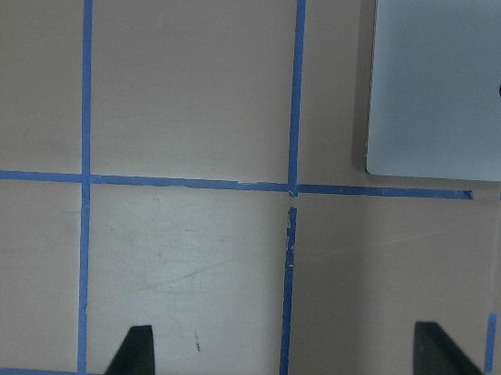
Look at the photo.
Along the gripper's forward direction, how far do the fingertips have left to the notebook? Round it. 32 cm
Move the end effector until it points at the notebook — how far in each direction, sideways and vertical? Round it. right: 22 cm, up: 12 cm
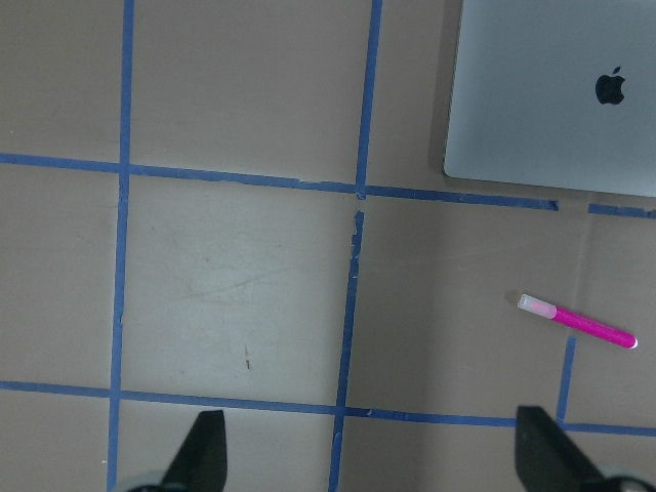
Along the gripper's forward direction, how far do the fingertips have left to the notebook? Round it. 33 cm
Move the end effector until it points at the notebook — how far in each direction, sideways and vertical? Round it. right: 21 cm, up: 17 cm
